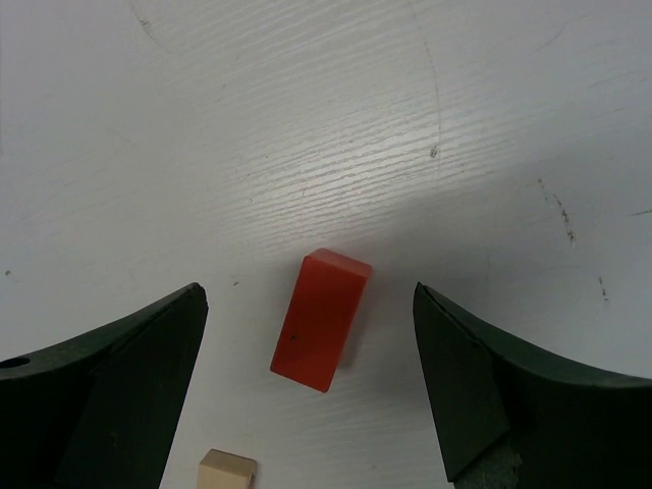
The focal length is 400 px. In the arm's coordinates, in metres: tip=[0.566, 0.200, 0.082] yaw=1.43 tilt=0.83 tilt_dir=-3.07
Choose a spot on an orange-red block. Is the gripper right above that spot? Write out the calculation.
Orange-red block: pixel (331, 280)
Going straight down, the gripper lands at: (327, 281)
Error right in the image ≈ 0.002 m
Error up in the image ≈ 0.000 m
Image right, in the arm's axes = (cos(yaw), sin(yaw)) = (cos(1.43), sin(1.43)) = (0.140, 0.990)
Image up, in the arm's axes = (-sin(yaw), cos(yaw)) = (-0.990, 0.140)
Move = error right * image right + error up * image up = 0.002 * (0.140, 0.990) + 0.000 * (-0.990, 0.140) = (0.000, 0.002) m
New position = tip + move = (0.566, 0.200) + (0.000, 0.002) = (0.566, 0.202) m
Distance to move = sqrt(0.000^2 + 0.002^2) = 0.002 m
Lined up (within 0.02 m)? 0.002 < 0.02, so yes
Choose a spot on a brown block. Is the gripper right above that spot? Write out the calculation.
Brown block: pixel (222, 471)
Going straight down, the gripper lands at: (327, 281)
Error right in the image ≈ -0.063 m
Error up in the image ≈ -0.113 m
Image right, in the arm's axes = (cos(yaw), sin(yaw)) = (cos(1.43), sin(1.43)) = (0.140, 0.990)
Image up, in the arm's axes = (-sin(yaw), cos(yaw)) = (-0.990, 0.140)
Move = error right * image right + error up * image up = -0.063 * (0.140, 0.990) + (-0.113) * (-0.990, 0.140) = (0.103, -0.078) m
New position = tip + move = (0.566, 0.200) + (0.103, -0.078) = (0.669, 0.122) m
Distance to move = sqrt(0.103^2 + (-0.078)^2) = 0.129 m
Lined up (within 0.02 m)? 0.129 >= 0.02, so no
